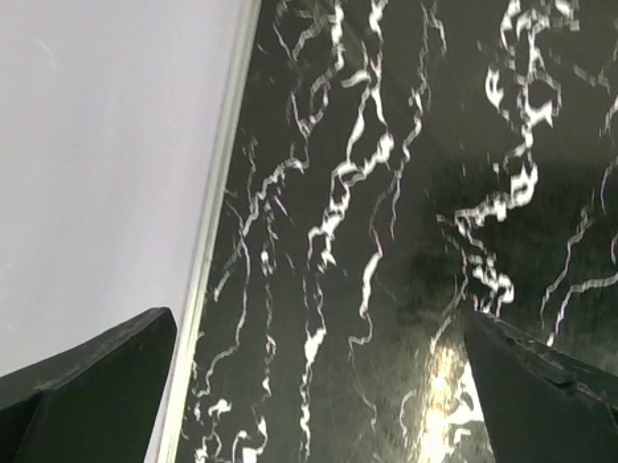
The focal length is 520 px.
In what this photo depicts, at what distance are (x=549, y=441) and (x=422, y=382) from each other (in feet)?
0.914

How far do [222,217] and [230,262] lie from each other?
41mm

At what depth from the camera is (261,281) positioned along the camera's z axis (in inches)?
16.96

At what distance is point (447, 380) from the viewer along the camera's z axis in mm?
354

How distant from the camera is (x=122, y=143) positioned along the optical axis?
1.344ft

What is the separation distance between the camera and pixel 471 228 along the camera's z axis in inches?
14.29

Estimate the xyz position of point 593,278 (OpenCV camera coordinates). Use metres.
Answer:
(0.184, 0.030, 0.324)

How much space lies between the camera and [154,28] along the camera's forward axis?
0.425 m

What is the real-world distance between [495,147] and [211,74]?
0.264 metres

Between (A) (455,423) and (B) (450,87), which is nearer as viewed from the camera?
(A) (455,423)

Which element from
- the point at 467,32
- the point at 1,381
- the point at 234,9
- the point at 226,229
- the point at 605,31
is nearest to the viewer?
the point at 1,381

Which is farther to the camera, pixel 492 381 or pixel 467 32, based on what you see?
pixel 467 32

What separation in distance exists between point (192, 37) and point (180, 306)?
0.777ft

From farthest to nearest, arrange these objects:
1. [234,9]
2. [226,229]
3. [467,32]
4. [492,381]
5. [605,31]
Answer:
[234,9] → [226,229] → [467,32] → [605,31] → [492,381]

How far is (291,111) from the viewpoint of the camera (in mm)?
442

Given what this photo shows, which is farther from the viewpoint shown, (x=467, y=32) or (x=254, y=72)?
(x=254, y=72)

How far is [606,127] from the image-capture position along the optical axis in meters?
0.334

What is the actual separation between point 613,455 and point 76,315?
0.388 meters

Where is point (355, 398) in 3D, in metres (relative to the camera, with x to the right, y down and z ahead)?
(0.035, 0.126, 0.381)

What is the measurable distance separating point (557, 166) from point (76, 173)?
1.106 feet

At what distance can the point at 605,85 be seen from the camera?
1.111 feet

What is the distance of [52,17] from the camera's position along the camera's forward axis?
0.347 m

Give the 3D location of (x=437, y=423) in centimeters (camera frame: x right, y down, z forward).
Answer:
(9.0, 13.5, 35.3)
